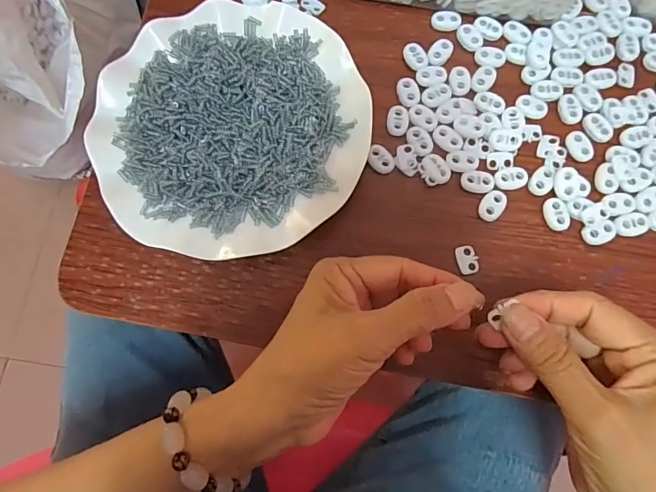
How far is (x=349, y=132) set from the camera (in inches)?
11.71

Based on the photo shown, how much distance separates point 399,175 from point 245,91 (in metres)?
0.123

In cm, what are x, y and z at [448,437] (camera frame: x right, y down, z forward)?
(10.0, 15.9, 38.1)

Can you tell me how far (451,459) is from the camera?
1.227 ft

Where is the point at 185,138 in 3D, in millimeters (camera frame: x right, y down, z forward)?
(-98, -74, 296)

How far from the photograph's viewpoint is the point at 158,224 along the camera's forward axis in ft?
0.926

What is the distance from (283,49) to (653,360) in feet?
0.933

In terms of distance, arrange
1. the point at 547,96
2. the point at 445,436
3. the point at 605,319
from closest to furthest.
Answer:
the point at 605,319
the point at 547,96
the point at 445,436

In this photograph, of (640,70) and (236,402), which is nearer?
(236,402)

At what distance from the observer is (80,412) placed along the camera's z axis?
0.375 metres

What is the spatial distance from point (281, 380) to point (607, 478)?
0.488ft

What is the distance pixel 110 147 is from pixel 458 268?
0.802 feet

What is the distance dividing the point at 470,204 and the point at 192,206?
0.615ft

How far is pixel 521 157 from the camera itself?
1.020ft

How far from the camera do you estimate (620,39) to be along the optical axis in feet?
1.066

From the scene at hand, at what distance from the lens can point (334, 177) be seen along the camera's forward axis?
29.1 cm

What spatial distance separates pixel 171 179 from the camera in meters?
0.290

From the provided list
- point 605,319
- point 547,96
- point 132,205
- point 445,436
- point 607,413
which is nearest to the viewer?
point 607,413

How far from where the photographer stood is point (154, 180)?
0.289 m

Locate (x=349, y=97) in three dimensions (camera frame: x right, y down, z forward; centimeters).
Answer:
(1.4, -10.3, 29.9)

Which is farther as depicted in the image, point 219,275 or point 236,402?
point 219,275

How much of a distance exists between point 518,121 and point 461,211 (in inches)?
3.07

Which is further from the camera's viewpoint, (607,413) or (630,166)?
(630,166)
